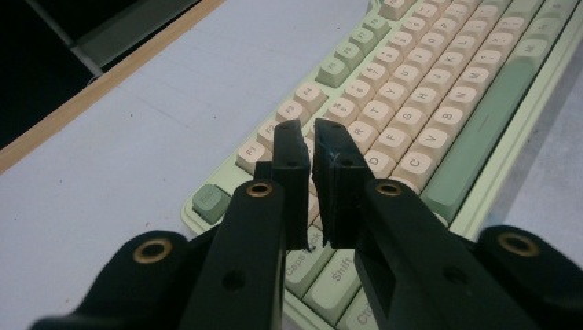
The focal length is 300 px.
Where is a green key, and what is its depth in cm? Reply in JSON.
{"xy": [211, 200], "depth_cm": 16.8}
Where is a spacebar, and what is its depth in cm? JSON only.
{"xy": [446, 190], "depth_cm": 14.7}
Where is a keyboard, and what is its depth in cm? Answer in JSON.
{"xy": [436, 80], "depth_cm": 18.7}
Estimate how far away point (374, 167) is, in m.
0.162
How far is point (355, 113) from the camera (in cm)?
18.8
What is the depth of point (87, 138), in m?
0.307
